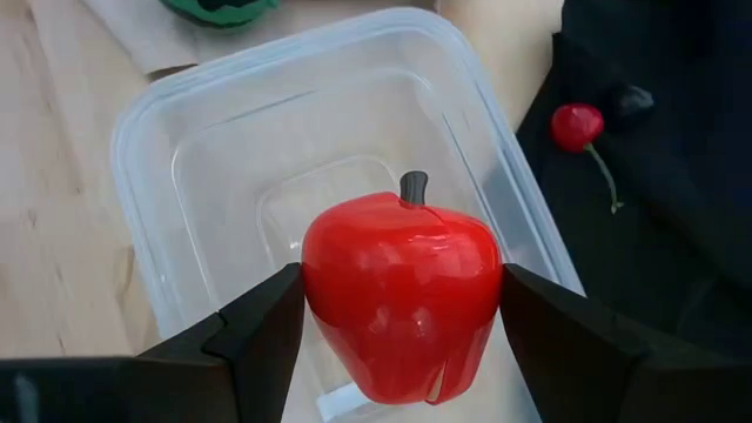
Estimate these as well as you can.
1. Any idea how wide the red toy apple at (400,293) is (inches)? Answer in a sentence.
From the image, the width of the red toy apple at (400,293) is estimated at 2.1 in.
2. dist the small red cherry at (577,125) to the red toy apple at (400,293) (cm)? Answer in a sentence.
A string stretched from the small red cherry at (577,125) to the red toy apple at (400,293) would measure 16.2 cm.
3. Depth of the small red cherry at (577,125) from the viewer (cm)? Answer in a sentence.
Looking through the camera, the small red cherry at (577,125) is about 19.9 cm away.
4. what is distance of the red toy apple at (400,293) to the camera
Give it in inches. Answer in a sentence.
The distance from the camera to the red toy apple at (400,293) is 3.6 in.
